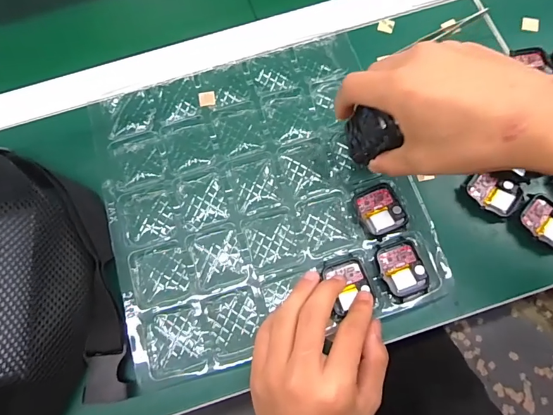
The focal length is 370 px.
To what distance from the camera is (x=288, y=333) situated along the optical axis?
0.270 metres

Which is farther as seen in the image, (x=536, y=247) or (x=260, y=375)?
(x=536, y=247)

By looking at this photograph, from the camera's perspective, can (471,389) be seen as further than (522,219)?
Yes

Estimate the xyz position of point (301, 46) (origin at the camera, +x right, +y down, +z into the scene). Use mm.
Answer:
(25, -164, 379)

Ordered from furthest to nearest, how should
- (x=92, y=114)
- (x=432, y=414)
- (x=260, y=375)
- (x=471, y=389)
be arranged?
(x=471, y=389)
(x=432, y=414)
(x=92, y=114)
(x=260, y=375)

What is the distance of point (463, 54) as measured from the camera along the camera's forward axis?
0.741 feet

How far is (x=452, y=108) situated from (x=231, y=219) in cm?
19.5

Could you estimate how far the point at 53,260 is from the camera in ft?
0.959

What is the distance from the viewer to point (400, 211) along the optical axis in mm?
317

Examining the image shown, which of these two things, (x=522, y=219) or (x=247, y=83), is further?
(x=247, y=83)

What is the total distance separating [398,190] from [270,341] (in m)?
0.169

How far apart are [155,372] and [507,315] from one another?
0.991m

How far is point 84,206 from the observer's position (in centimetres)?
32.0

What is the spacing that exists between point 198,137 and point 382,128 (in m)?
0.178

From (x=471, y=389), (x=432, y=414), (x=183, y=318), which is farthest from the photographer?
(x=471, y=389)

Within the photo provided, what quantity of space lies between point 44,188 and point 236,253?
0.165 metres

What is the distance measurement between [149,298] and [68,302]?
0.060 meters

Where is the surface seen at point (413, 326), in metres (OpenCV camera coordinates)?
(0.112, 0.097, 0.306)

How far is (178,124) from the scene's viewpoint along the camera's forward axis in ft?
1.189

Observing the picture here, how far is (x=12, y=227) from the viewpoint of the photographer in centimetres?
27.3

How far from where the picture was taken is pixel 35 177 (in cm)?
30.4

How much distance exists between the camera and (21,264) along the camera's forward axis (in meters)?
0.273

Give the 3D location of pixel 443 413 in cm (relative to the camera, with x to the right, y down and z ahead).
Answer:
(20.2, 24.8, 44.9)
